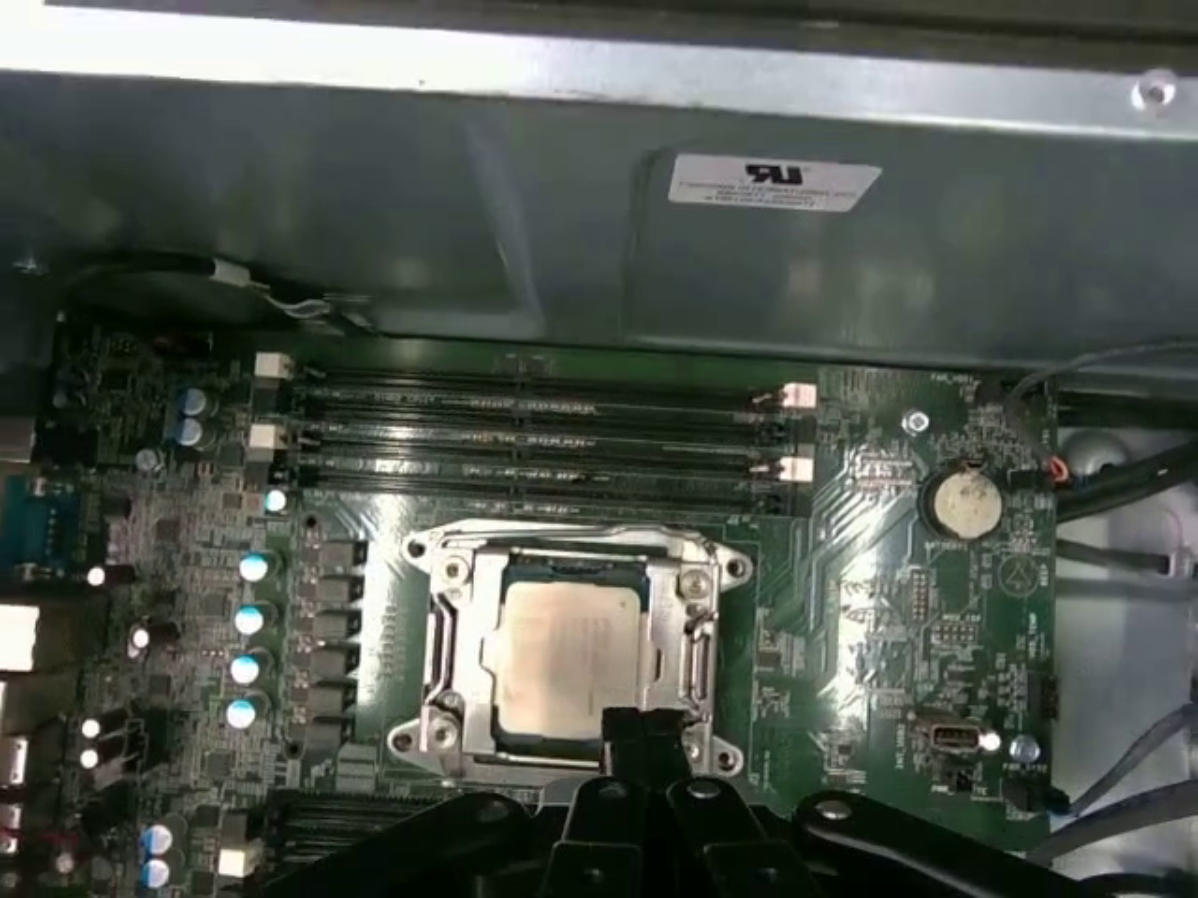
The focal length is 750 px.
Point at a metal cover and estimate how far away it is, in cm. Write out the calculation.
Position in the image: (697, 655)
Opposite edges: (427, 654), (715, 668)
Size in the image = √((715 − 427)² + (668 − 654)²) = 288 px
Physical size ≈ 8.2 cm
Depth = focal length × physical size / size in the image = 750 × 8.2 / 288 = 21.4 cm
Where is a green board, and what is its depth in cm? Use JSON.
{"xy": [880, 620], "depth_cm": 21.8}
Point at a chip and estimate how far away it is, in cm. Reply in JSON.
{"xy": [566, 651], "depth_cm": 20.8}
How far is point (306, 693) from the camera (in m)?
0.214
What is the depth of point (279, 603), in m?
0.216
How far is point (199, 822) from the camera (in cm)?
21.1
